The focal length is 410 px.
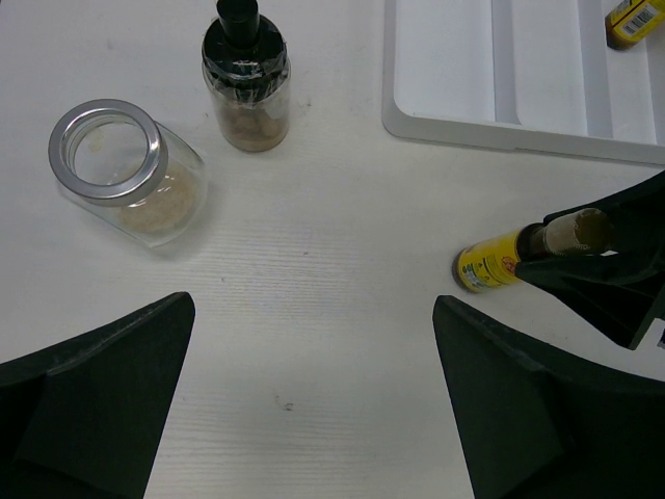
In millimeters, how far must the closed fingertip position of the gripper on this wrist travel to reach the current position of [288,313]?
202

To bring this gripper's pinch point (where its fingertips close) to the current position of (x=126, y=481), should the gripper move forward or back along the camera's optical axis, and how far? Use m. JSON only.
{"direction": "back", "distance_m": 0.046}

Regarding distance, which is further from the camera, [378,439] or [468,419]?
[378,439]

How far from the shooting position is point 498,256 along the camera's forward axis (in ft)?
0.980

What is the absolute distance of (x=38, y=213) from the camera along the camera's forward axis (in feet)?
1.105

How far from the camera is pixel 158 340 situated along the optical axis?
12.1 centimetres

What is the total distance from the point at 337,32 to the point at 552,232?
0.293m

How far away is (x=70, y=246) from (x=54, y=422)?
0.307 metres

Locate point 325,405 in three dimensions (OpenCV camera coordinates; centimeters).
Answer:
(-0.2, 12.4, 33.7)

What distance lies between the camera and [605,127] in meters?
0.404

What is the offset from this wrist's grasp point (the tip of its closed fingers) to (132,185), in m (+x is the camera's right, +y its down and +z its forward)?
(-0.114, -0.060, 0.097)

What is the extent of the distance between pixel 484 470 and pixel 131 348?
3.75 inches

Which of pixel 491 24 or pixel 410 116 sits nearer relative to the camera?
pixel 410 116

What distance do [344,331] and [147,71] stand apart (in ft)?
0.978

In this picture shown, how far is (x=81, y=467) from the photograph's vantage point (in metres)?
0.085

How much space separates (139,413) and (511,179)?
38.9cm

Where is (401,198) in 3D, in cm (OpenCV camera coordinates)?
(6.9, -5.5, 38.0)

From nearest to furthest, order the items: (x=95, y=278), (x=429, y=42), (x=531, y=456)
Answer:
(x=531, y=456), (x=95, y=278), (x=429, y=42)

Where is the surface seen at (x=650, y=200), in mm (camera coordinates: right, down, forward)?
(171, -30, 212)

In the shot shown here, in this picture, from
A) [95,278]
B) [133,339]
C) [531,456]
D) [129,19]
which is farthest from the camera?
[129,19]

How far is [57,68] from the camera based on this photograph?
36.2cm

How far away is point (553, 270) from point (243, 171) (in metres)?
0.260

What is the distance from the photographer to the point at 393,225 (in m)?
0.374

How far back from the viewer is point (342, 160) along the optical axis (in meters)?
0.380

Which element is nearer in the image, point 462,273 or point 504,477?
point 504,477

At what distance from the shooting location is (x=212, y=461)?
12.53 inches

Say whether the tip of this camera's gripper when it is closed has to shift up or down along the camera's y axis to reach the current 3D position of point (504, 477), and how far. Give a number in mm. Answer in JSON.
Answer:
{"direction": "down", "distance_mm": 32}
